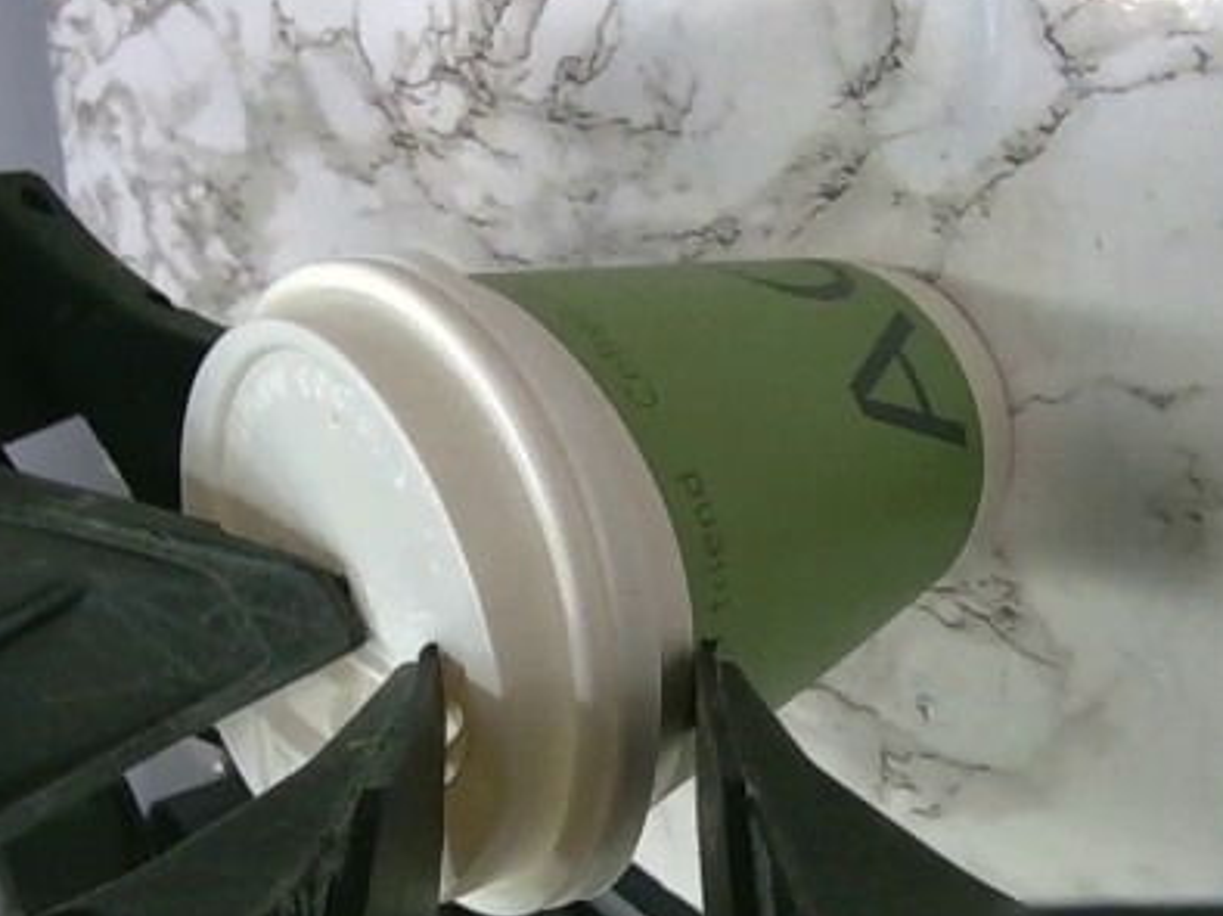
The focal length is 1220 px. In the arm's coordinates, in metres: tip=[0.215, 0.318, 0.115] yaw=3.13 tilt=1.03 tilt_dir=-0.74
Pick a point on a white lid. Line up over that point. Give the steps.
White lid: pixel (392, 426)
Where the gripper would land: (790, 628)
Error right in the image ≈ -0.012 m
Error up in the image ≈ 0.033 m
Image right, in the arm's axes = (cos(yaw), sin(yaw)) = (cos(3.13), sin(3.13)) = (-1.000, 0.012)
Image up, in the arm's axes = (-sin(yaw), cos(yaw)) = (-0.012, -1.000)
Move = error right · image right + error up · image up = -0.012 · (-1.000, 0.012) + 0.033 · (-0.012, -1.000) = (0.012, -0.033) m
Target = tip + move = (0.215, 0.318) + (0.012, -0.033) = (0.227, 0.285) m
Length of the move = √(0.012² + (-0.033)²) = 0.035 m
Lined up before the move (within 0.02 m)? 0.035 ≥ 0.02, so no
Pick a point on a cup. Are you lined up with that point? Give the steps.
Cup: pixel (566, 479)
Where the gripper would land: (790, 628)
Error right in the image ≈ 0.003 m
Error up in the image ≈ 0.028 m
Image right, in the arm's axes = (cos(yaw), sin(yaw)) = (cos(3.13), sin(3.13)) = (-1.000, 0.012)
Image up, in the arm's axes = (-sin(yaw), cos(yaw)) = (-0.012, -1.000)
Move = error right · image right + error up · image up = 0.003 · (-1.000, 0.012) + 0.028 · (-0.012, -1.000) = (-0.003, -0.028) m
Target = tip + move = (0.215, 0.318) + (-0.003, -0.028) = (0.212, 0.290) m
Length of the move = √((-0.003)² + (-0.028)²) = 0.028 m
Lined up (within 0.02 m)? 0.028 ≥ 0.02, so no
